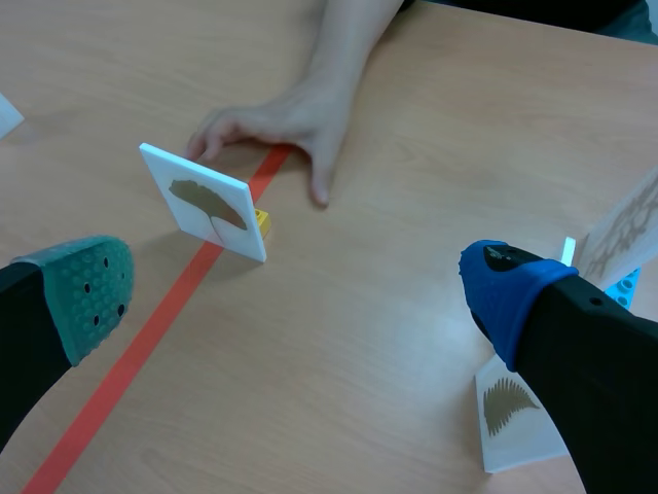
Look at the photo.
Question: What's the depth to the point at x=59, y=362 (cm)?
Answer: 8.6 cm.

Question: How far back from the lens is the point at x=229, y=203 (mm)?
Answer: 297 mm.

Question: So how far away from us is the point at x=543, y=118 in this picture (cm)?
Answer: 43.2 cm.

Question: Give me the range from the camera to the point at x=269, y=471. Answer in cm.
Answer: 27.4 cm.

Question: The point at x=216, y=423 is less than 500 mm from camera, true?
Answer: Yep.

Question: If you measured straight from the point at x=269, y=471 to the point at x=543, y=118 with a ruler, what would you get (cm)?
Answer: 42.9 cm.

